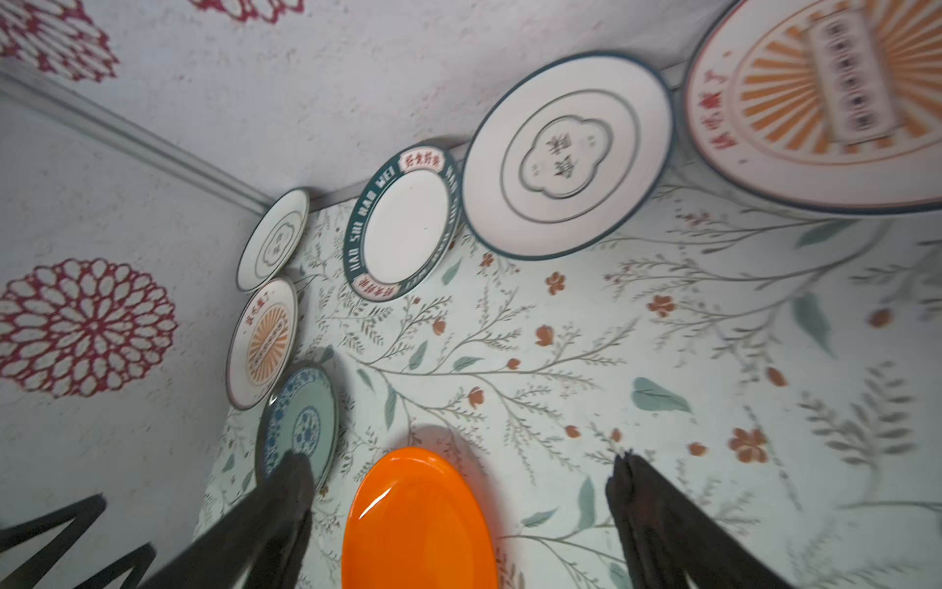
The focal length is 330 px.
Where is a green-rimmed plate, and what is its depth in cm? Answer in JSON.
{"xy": [404, 217], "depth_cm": 38.8}
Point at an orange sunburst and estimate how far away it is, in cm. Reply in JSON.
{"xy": [780, 113], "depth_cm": 20.4}
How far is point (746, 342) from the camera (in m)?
0.185
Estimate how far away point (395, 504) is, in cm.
27.8
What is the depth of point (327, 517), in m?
0.326
